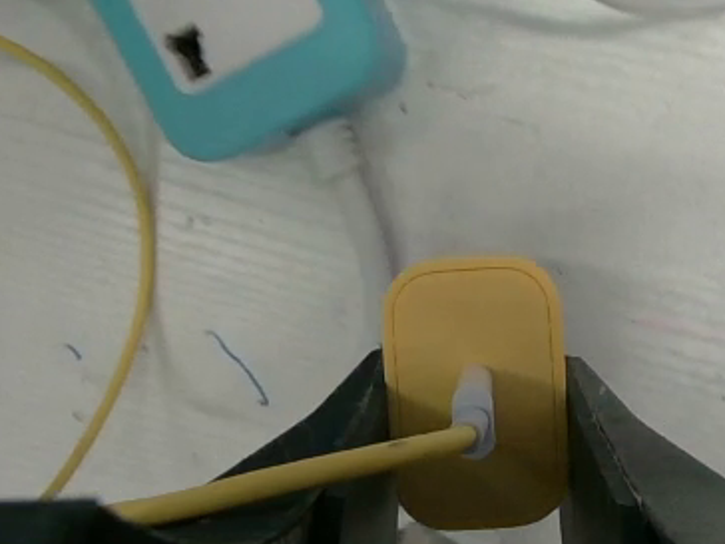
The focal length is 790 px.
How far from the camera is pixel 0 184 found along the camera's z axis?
211 mm

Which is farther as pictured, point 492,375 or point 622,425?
point 492,375

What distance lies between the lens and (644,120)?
0.172 m

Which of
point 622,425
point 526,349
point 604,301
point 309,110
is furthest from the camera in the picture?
point 604,301

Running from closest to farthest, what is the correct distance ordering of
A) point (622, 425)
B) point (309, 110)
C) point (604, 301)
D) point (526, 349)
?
point (622, 425)
point (526, 349)
point (309, 110)
point (604, 301)

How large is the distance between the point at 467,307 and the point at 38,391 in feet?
0.464

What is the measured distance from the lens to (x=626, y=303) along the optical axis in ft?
0.595

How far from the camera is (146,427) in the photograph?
217 mm

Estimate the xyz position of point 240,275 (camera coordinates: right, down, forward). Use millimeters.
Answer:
(-30, 1, 202)

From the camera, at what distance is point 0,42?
7.98 inches

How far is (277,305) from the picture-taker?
0.661ft

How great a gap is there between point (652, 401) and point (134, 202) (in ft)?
0.449

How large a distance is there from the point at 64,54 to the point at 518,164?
11.2 cm

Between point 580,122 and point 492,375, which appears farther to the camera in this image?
point 580,122

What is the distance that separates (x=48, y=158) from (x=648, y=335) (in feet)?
0.504

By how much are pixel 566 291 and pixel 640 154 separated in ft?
0.121

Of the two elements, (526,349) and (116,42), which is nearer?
(526,349)

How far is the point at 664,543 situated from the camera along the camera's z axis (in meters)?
0.061

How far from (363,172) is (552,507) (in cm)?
9.5

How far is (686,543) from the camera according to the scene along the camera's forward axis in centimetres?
5.9

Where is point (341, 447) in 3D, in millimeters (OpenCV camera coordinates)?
(-2, 22, 99)

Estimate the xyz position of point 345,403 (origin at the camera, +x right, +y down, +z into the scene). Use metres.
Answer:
(-0.002, 0.019, 0.116)

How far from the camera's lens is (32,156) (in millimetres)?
208
